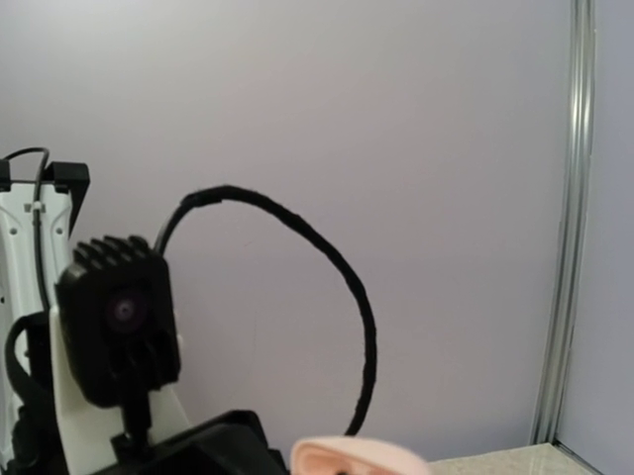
Depth check: which is nearer the camera, point (259, 353) or point (504, 377)?
Point (259, 353).
What's the depth of point (107, 422) in this frame?
Around 17.1 cm.
I want the one farther from the camera, point (523, 411) or point (327, 377).
Point (523, 411).
how far away is point (484, 442) from the camera in this shot
Around 83.6 cm.
